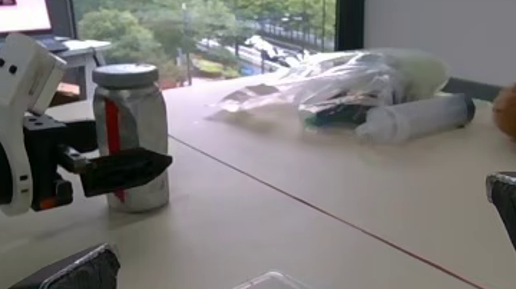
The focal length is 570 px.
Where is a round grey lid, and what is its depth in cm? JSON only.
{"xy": [112, 75], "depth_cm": 38.5}
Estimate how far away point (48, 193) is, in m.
0.38
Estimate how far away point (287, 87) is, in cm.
61.0
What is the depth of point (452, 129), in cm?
59.0
